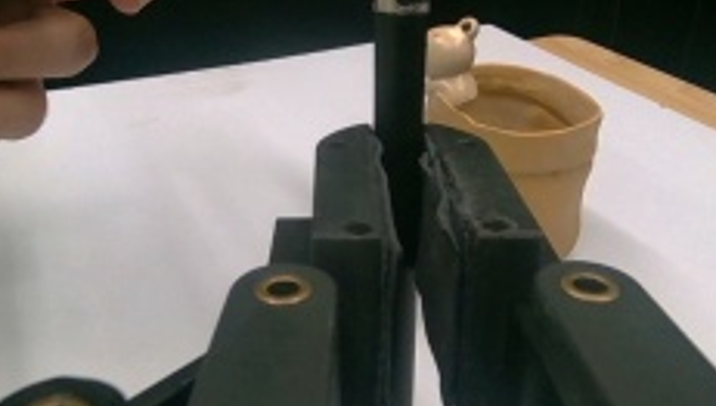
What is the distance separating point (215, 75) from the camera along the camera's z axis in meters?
0.50

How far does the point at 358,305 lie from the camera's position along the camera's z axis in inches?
2.85

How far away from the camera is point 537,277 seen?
2.85 inches

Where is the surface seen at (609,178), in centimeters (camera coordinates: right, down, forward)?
(14.5, -1.5, 39.3)

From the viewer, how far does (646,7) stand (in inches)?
57.00

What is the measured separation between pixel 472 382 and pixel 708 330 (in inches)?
9.81

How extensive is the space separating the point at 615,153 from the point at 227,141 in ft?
0.79

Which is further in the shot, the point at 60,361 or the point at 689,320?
the point at 689,320

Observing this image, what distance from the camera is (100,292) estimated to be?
0.951 ft

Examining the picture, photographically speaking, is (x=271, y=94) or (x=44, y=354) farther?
(x=271, y=94)

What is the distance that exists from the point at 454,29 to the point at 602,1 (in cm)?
134.4

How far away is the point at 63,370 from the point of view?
0.25 meters

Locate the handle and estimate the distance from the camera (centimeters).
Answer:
(398,66), 8.1 centimeters

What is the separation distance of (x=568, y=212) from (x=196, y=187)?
0.19m

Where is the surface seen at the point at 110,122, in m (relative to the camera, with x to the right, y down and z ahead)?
(-0.160, -0.052, 0.426)

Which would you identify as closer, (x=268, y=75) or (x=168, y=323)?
(x=168, y=323)

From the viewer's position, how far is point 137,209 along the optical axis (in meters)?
0.34

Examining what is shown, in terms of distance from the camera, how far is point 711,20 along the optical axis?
1411mm
